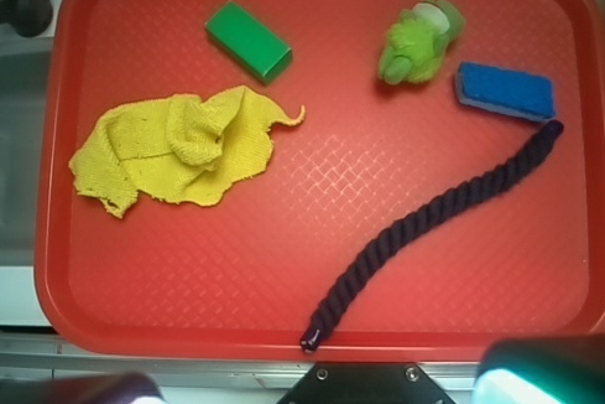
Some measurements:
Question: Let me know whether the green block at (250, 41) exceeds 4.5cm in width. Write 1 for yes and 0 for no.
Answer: 0

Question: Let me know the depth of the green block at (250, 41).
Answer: 27.5cm

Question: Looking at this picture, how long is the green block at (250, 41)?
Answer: 6.3cm

